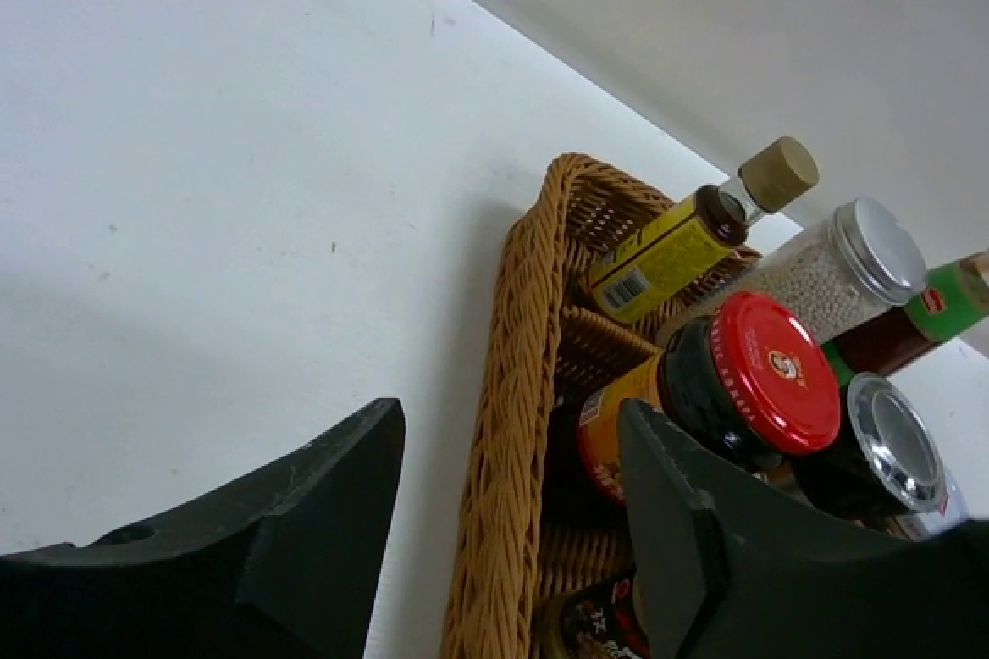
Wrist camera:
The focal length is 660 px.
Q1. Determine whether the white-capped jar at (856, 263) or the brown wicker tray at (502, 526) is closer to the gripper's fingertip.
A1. The brown wicker tray.

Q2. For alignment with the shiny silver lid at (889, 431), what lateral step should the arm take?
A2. 0.157 m right.

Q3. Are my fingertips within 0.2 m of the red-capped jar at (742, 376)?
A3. Yep.

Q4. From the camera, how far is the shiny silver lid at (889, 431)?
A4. 0.276 m.

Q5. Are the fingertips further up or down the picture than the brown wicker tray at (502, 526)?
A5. Up.

